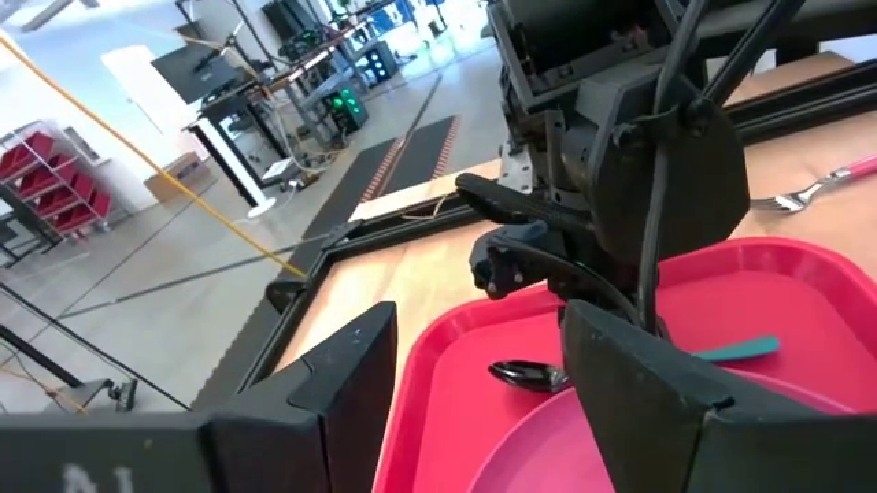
### Determine the axial distance between the fingertips and the red tray at 757,286. Answer in cm.
21.8 centimeters.

